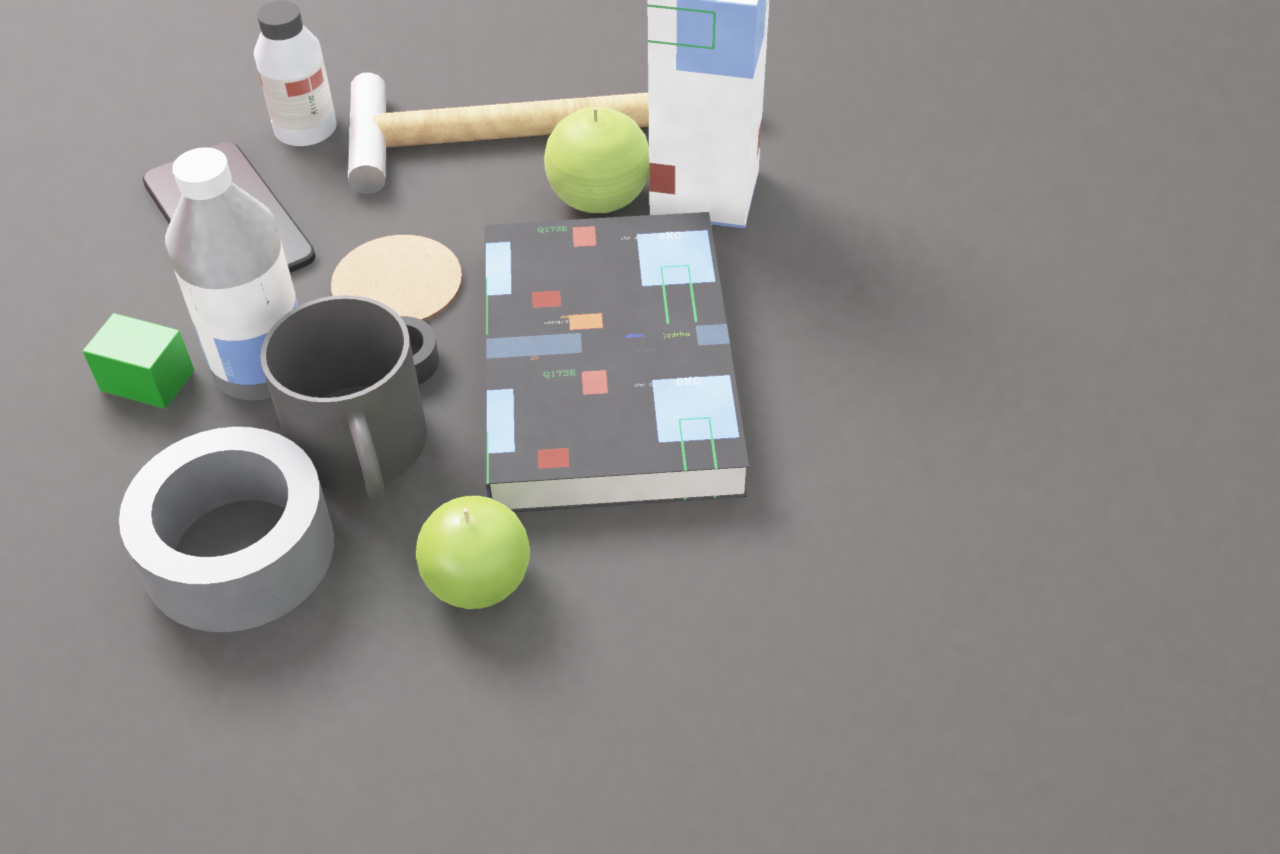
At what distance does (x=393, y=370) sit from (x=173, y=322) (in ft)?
0.74

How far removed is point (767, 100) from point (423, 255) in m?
0.30

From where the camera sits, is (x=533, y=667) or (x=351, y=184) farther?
(x=351, y=184)

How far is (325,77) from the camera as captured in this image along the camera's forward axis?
3.489 ft

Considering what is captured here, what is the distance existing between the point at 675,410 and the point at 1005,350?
0.758 ft

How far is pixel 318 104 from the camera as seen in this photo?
3.492 ft

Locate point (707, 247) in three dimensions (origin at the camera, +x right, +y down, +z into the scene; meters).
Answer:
(0.045, -0.120, 0.961)

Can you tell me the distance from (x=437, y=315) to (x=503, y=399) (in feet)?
0.39

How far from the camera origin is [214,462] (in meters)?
0.83

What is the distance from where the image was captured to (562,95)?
1.12 m

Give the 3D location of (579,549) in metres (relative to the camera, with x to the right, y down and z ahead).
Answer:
(-0.035, 0.072, 0.838)

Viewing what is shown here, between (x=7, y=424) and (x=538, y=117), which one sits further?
(x=538, y=117)

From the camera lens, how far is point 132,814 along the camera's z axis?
0.73 meters

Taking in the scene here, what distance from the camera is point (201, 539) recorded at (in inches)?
33.32

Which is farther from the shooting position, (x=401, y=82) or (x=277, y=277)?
(x=401, y=82)

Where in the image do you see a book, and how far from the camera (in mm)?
[608, 365], 892 mm

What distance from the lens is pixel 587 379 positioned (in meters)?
0.89

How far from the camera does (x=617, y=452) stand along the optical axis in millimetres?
847

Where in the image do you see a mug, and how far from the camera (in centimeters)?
(340, 365), 90.1 centimeters
